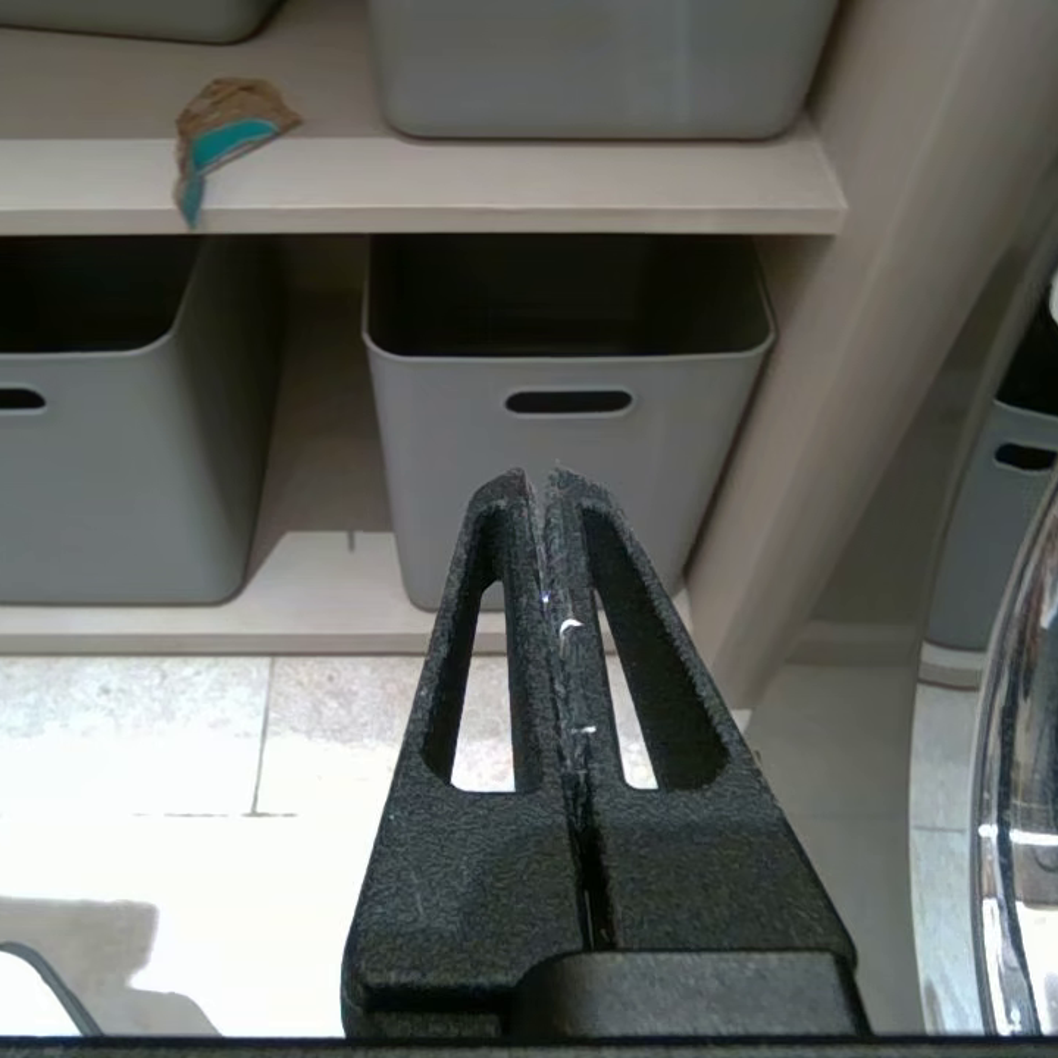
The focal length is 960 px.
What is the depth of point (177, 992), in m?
0.67
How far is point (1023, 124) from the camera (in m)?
0.39
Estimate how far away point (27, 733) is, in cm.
78.9
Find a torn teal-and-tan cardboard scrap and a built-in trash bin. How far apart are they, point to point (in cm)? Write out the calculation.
Torn teal-and-tan cardboard scrap: pixel (238, 115), depth ≈ 50.1 cm
Built-in trash bin: pixel (545, 365), depth ≈ 57.9 cm
Gap across the image ≈ 20.5 cm
Depth gap = 57.9 − 50.1 = 7.8 cm
Total distance = √(gap across the image² + depth gap²) = √(20.5² + 7.8²) = 21.9 cm
